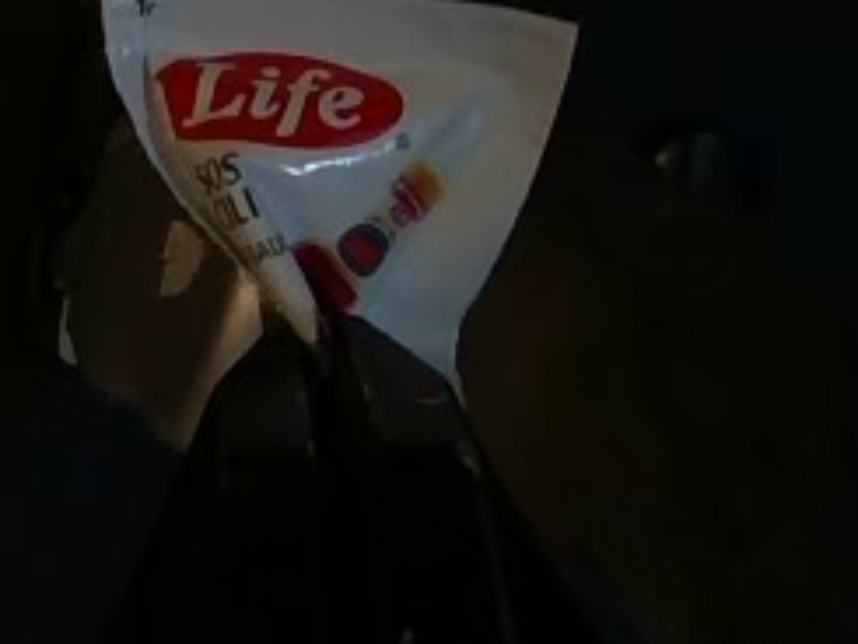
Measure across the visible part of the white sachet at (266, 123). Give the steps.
Actual size: about 3.9 cm
Edge pixels: (110, 73), (520, 206)
Size in the image = sqrt((520 - 110)^2 + (206 - 73)^2) = 431 px
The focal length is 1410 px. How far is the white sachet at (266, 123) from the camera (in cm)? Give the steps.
Distance = focal length * actual size / size in the image = 1410 * 3.9 / 431 = 12.8 cm
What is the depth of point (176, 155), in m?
0.12
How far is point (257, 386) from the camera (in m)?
0.10
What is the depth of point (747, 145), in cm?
61.9
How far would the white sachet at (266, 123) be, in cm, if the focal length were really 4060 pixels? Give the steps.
Distance = focal length * actual size / size in the image = 4060 * 3.9 / 431 = 36.7 cm
